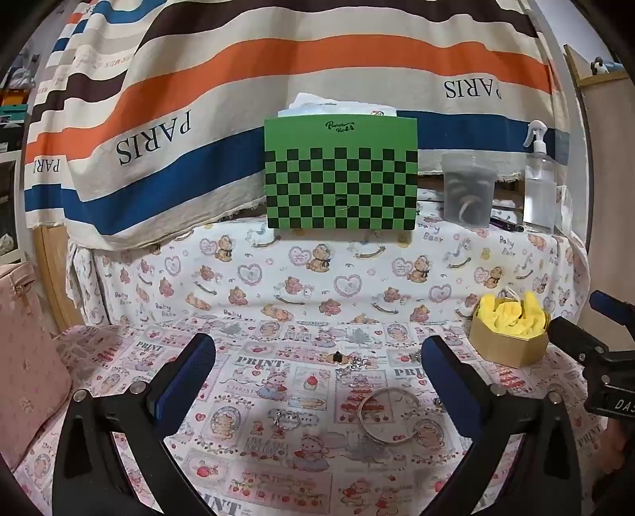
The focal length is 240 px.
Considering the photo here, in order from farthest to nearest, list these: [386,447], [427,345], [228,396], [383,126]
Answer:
[383,126], [228,396], [386,447], [427,345]

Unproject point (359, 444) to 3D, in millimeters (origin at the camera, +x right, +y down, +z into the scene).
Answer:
(35, 143, 154)

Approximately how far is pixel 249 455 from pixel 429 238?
0.307 metres

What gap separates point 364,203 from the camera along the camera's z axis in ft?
0.862

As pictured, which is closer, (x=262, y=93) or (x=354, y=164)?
(x=354, y=164)

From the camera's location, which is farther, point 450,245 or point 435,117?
point 435,117

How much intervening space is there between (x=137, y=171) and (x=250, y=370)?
30.6 centimetres

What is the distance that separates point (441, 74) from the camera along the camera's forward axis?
0.939 feet

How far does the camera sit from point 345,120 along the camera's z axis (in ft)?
0.757

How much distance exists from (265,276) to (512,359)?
1.107 ft

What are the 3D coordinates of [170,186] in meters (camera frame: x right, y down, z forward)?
(-0.199, -0.108, 0.279)

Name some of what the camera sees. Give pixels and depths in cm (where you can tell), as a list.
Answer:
- silver bangle [387,415]
- clear spray bottle [538,186]
- small sparkly ring [288,421]
- green checked box [341,174]: 25.3 cm
- dark bead [338,357]: 26.4 cm
- cloudy plastic cup [468,190]: 28.4 cm

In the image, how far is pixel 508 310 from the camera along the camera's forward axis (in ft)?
0.913

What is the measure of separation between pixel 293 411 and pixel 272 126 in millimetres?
294

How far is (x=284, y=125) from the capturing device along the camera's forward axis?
0.239m

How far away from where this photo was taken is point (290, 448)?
0.150m

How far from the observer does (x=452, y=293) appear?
12.16 inches

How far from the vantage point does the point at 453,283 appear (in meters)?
0.305
